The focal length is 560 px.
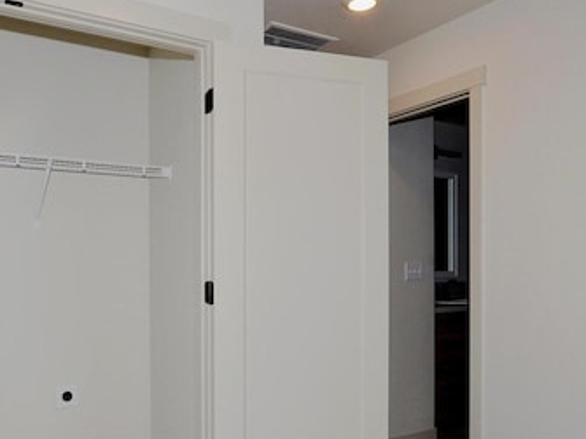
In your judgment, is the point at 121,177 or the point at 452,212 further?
the point at 452,212

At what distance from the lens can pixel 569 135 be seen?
8.74ft

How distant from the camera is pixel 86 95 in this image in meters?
3.07

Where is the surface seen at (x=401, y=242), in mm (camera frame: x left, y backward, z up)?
(-733, -4005, -169)

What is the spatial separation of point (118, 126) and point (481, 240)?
2.07 m

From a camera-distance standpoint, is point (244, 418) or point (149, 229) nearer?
point (244, 418)

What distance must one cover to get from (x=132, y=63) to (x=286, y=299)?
180 cm

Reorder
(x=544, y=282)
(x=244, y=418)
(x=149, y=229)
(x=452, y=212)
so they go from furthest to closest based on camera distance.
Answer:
(x=452, y=212) > (x=149, y=229) > (x=544, y=282) > (x=244, y=418)

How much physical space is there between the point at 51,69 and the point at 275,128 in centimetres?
145

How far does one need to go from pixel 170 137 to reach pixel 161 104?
0.24 metres

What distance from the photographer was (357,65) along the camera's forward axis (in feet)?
8.36

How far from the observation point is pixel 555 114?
2.72 m

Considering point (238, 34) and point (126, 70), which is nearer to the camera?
point (238, 34)

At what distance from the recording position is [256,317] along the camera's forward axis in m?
2.24

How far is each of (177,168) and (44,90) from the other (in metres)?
0.84

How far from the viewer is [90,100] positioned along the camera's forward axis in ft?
10.1

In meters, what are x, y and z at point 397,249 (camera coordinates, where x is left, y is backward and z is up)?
(-0.71, -3.98, -0.22)

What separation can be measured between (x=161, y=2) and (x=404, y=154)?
89.8 inches

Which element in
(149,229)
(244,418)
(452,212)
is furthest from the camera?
(452,212)

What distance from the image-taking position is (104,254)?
3.06 meters

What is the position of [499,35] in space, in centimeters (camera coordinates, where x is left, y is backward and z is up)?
(-99, -299, 89)

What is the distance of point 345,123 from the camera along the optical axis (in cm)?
249

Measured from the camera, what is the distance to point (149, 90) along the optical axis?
3288 millimetres
